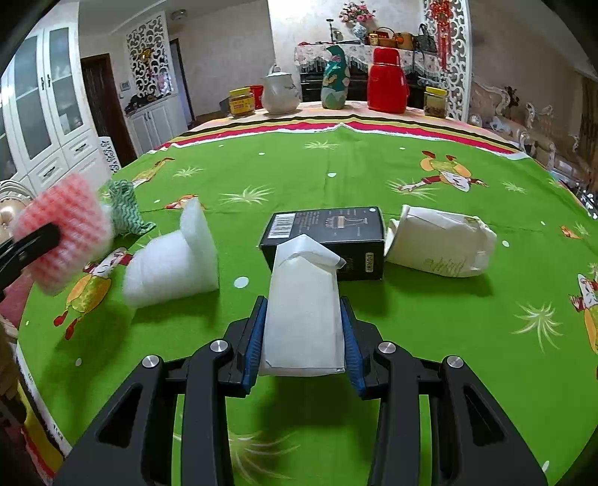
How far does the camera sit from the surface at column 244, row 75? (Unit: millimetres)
Approx. 2912 mm
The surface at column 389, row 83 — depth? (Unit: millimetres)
Approx. 559 mm
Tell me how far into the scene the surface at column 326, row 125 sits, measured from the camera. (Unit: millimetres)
Approx. 499 mm
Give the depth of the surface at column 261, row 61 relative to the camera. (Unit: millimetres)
Approx. 2732 mm
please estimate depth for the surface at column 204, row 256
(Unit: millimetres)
Approx. 158 mm
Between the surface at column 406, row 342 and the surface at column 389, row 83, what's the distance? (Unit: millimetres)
Approx. 756 mm
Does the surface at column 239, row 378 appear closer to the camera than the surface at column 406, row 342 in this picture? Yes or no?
Yes
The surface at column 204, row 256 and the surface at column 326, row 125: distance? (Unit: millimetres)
Approx. 472 mm
